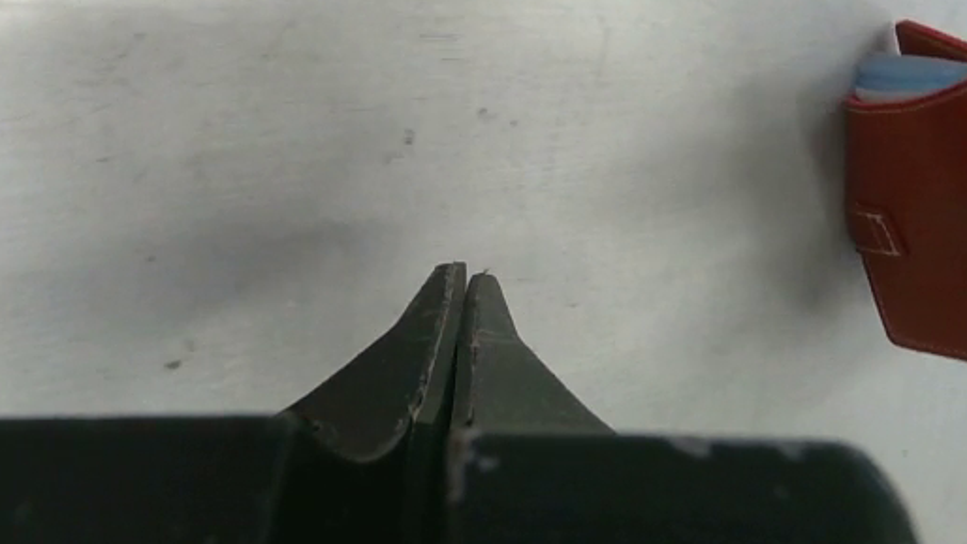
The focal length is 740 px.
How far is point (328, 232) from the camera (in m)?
0.20
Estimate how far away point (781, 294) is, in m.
0.29
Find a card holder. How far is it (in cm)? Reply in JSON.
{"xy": [939, 192], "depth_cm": 25.4}
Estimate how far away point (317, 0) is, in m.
0.19
